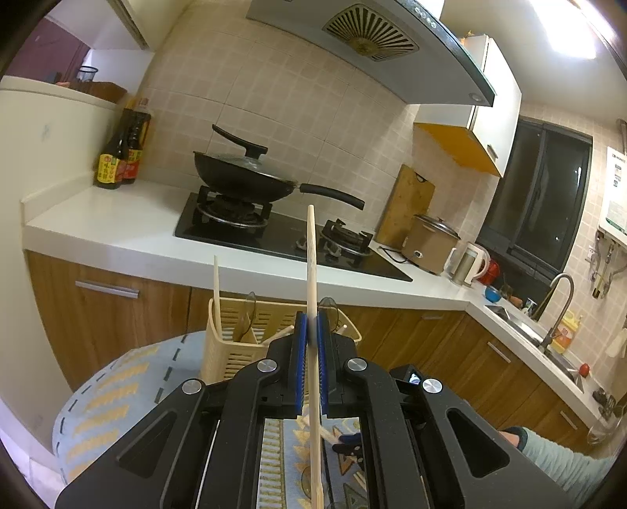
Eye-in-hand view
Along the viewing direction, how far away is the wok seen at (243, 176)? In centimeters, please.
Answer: 53
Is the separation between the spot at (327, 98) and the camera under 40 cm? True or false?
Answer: False
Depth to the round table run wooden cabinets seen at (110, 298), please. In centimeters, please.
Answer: 33
